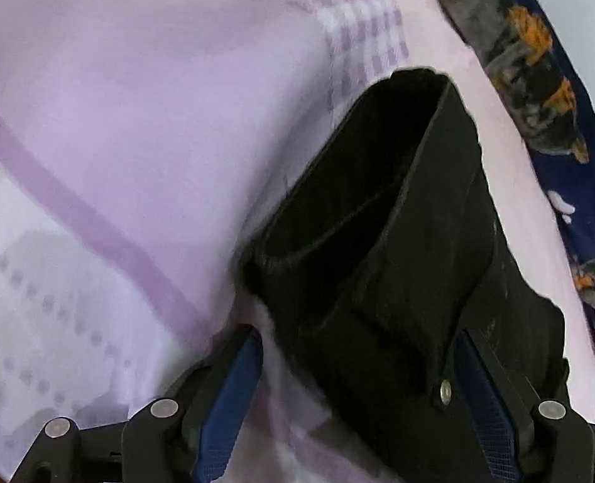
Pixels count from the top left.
Camera-to-spot at (369, 102) range? No need to be exact.
18 centimeters from the camera.

Tell me the depth offset from the spot at (305, 259) to the spot at (537, 252). No need to be exact.
About 28 centimeters further away.

Which is at a greater distance from the camera, the spot at (208, 77) or the spot at (233, 437)?
The spot at (208, 77) is farther.

What's the z-distance of the spot at (306, 213) from the camera? No need to be exact.
Maybe 14 centimeters.

how far away is the spot at (168, 401) from the camera in this shot
No need to be exact.
The depth is 8 centimeters.

Determine the distance from the spot at (305, 259) to the spot at (369, 102). No need to be exact.
About 10 centimeters, straight-line.

